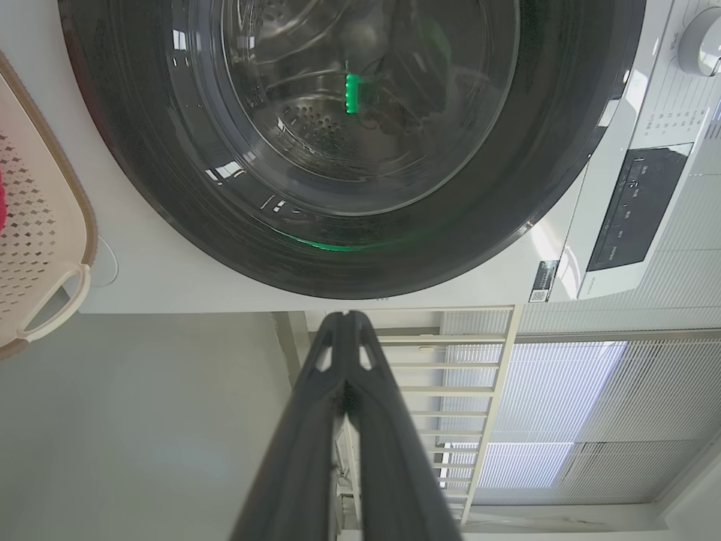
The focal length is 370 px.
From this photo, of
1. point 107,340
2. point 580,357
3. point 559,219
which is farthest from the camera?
point 580,357

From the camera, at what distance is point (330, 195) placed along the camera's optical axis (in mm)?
410

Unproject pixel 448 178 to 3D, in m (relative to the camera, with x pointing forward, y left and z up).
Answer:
(0.376, -0.090, 0.094)

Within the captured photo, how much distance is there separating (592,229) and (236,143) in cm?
41.7

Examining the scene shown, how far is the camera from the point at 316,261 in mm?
404

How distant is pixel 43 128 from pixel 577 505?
3142 millimetres

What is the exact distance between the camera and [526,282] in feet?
1.540

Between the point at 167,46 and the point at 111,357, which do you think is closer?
the point at 167,46

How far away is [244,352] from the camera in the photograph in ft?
4.044

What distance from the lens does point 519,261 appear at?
449 mm

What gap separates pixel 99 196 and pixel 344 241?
0.960ft

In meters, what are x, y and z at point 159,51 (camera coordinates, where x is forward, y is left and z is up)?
(0.296, 0.173, 0.189)

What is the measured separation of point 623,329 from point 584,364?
9.40 inches

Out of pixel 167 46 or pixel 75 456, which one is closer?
pixel 167 46

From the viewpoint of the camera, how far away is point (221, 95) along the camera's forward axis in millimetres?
364

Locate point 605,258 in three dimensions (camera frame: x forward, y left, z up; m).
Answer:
(0.458, -0.303, 0.015)

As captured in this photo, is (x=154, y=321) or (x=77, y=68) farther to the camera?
(x=154, y=321)

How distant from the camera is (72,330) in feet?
1.739

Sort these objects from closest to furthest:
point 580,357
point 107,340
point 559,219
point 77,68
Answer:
point 77,68, point 559,219, point 107,340, point 580,357

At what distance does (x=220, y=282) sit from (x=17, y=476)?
358 mm

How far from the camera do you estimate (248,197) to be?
0.377m

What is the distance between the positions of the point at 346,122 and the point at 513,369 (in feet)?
5.455

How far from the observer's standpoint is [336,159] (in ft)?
1.329
